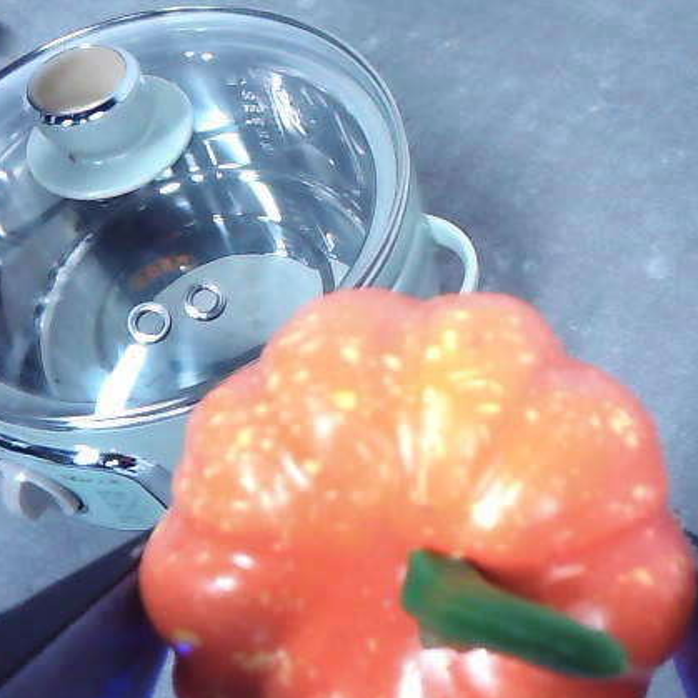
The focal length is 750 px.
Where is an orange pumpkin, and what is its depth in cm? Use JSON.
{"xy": [423, 447], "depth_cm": 9.5}
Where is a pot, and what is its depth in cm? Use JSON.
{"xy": [57, 475], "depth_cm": 31.2}
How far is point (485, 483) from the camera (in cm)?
9.4
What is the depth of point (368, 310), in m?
0.108
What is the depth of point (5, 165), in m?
0.388
